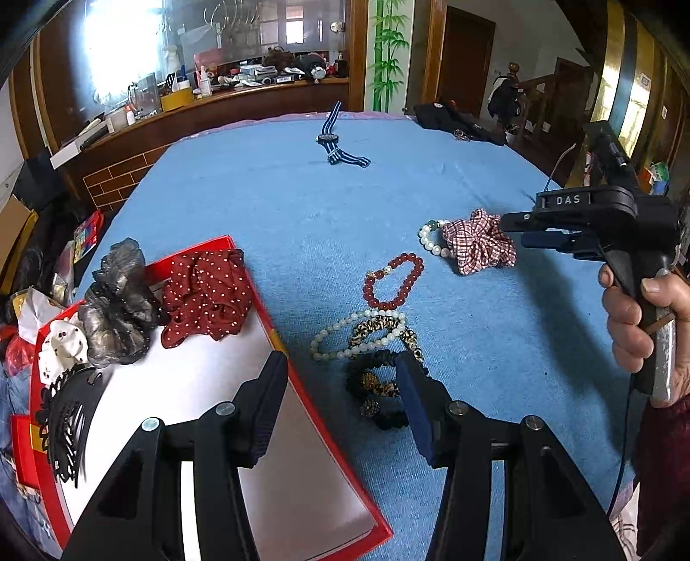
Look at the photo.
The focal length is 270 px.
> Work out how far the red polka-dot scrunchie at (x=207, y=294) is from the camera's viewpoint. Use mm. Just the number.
169
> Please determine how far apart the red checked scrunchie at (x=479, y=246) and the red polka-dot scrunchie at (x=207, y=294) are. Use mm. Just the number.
239
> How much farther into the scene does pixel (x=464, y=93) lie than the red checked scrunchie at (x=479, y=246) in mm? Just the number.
3025
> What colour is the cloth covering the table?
The cloth is blue.
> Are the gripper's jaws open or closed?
Open
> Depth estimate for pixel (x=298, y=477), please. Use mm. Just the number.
131
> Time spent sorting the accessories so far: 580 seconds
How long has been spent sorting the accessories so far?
580 seconds
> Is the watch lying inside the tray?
No, the watch is lying on the cloth, outside the tray.
